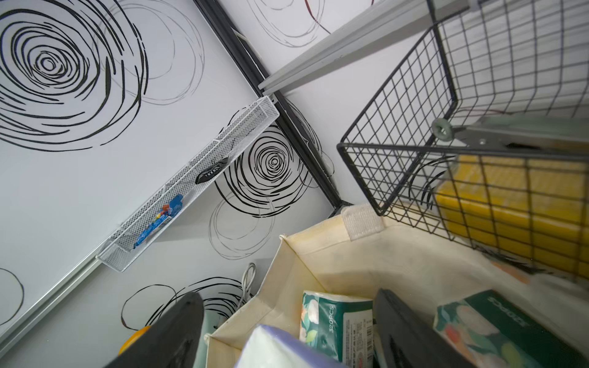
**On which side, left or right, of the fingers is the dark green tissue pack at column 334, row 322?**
Right.

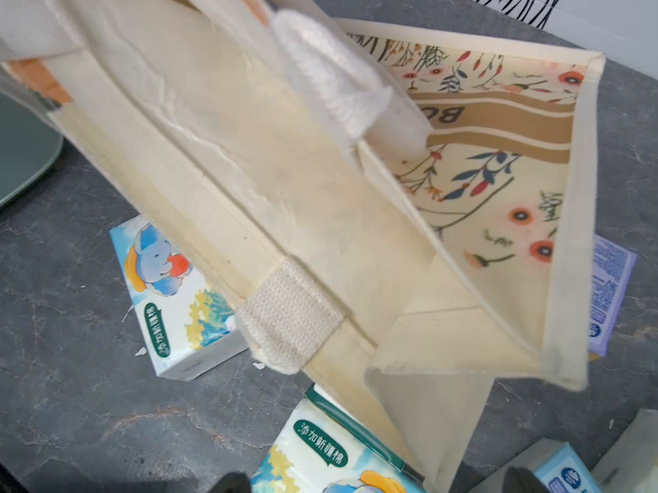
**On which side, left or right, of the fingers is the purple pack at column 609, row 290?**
Right.

